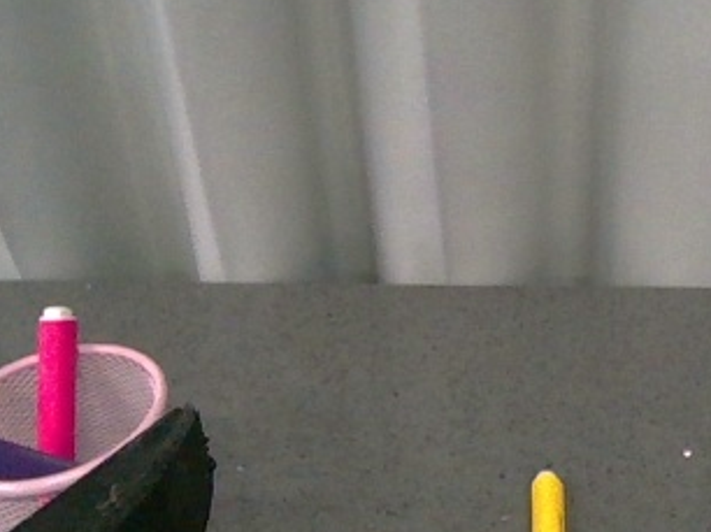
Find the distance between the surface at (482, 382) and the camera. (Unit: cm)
55.3 cm
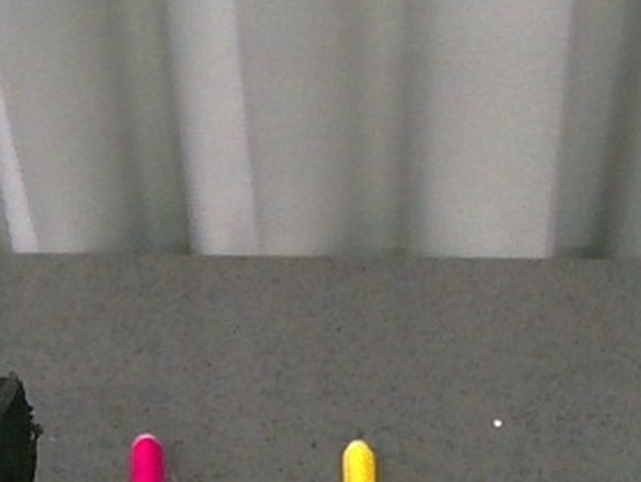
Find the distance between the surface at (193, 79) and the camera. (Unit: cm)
59.5 cm
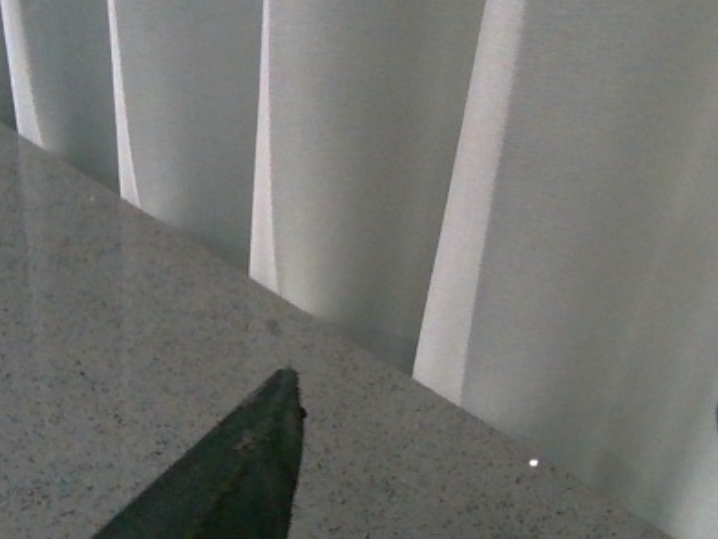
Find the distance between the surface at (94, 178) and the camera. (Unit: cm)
62.5 cm
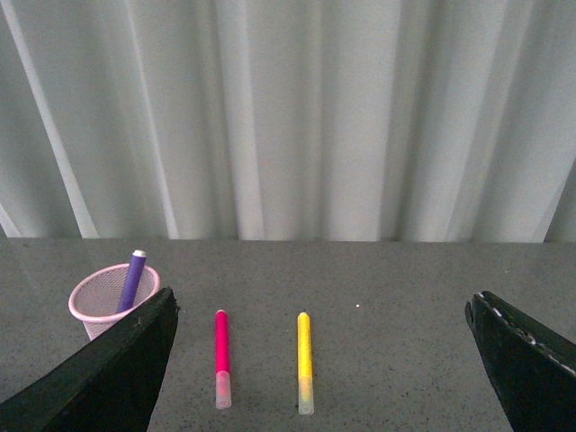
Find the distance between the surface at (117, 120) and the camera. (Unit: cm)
59.5 cm
